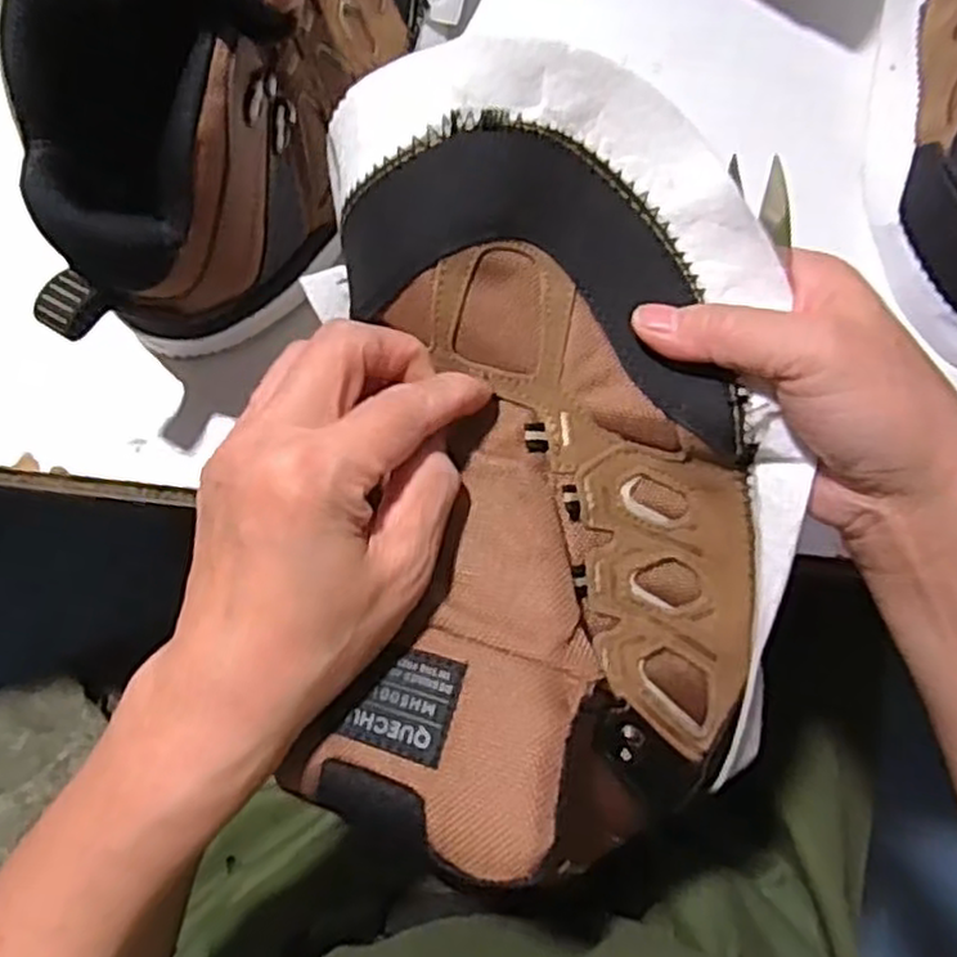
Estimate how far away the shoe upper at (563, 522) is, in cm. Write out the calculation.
Opposite edges: (590, 50), (526, 888)
Physical size ≈ 27.0 cm
Size in pixels = sqrt((590 - 526)^2 + (888 - 50)^2) = 840 px
Focal length ≈ 850 px
Distance from the camera = focal length * physical size / size in pixels = 850 * 27.0 / 840 = 27.3 cm
